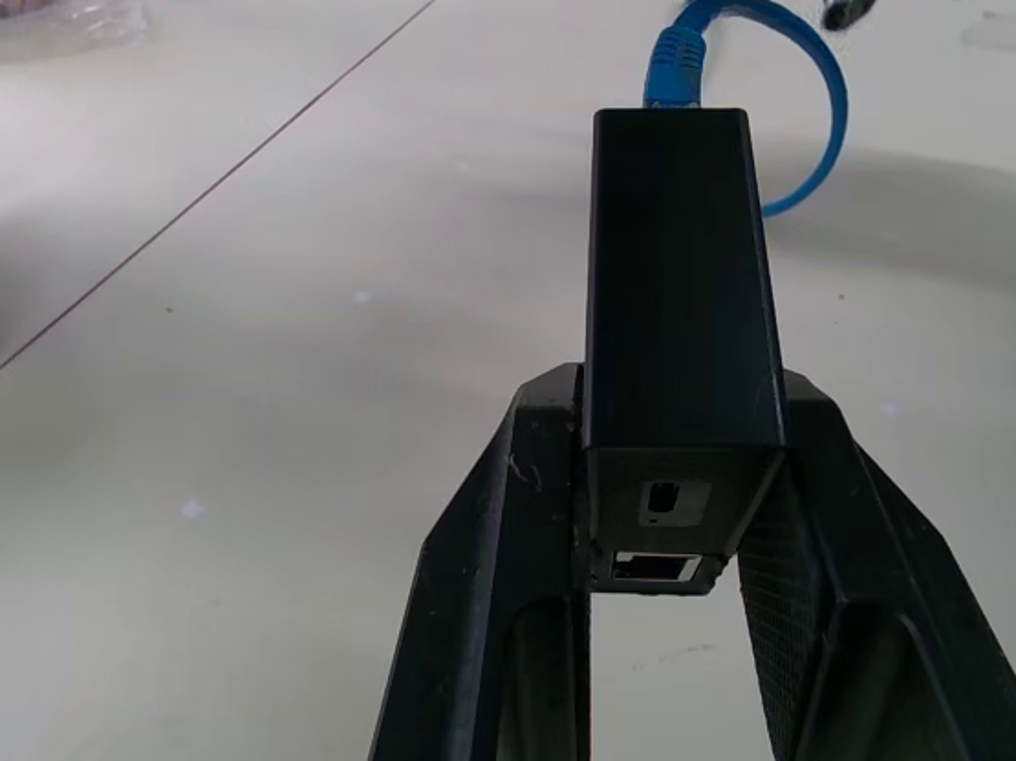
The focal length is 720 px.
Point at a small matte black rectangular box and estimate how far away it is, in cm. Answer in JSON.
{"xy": [681, 399], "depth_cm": 6.7}
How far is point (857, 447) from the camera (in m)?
0.07
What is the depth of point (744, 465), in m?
0.07
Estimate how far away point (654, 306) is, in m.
0.07
